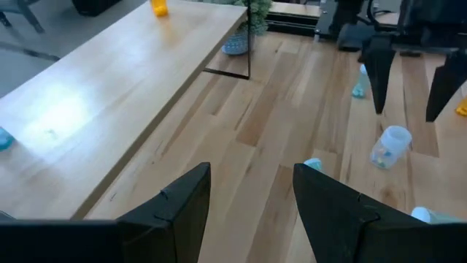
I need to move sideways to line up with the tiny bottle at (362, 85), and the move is 0.226 metres to the right.
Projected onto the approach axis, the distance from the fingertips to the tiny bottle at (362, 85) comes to 0.347 metres.
